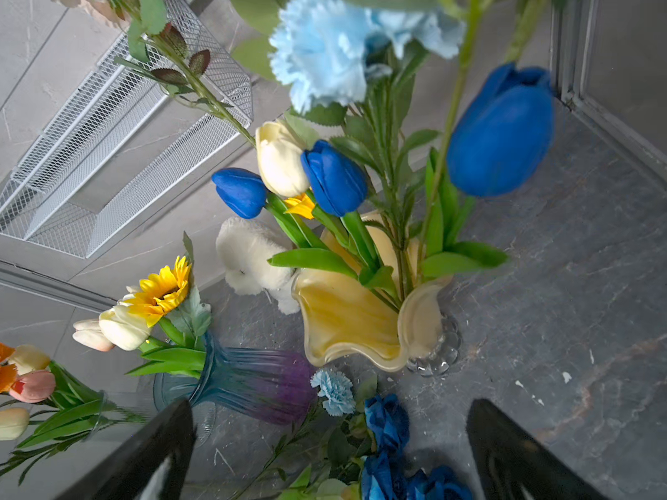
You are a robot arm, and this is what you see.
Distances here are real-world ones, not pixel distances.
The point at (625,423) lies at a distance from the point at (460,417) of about 0.15 meters.
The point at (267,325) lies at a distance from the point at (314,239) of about 0.39 meters.
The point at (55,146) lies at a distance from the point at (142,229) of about 0.22 meters.
